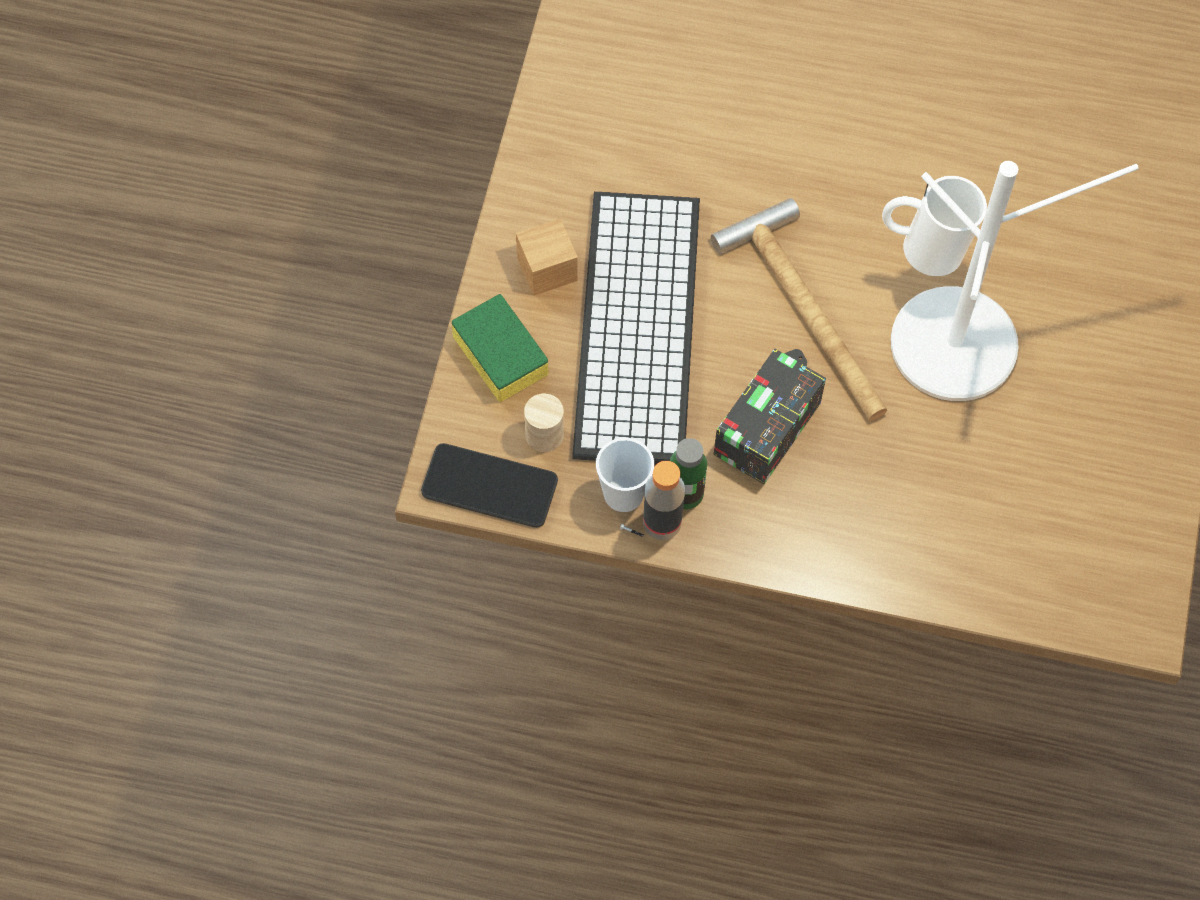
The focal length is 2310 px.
The actual length of the sponge at [500, 347] is close to 0.1 m.
The camera sees the phone at [489, 485] at a depth of 2.7 m.
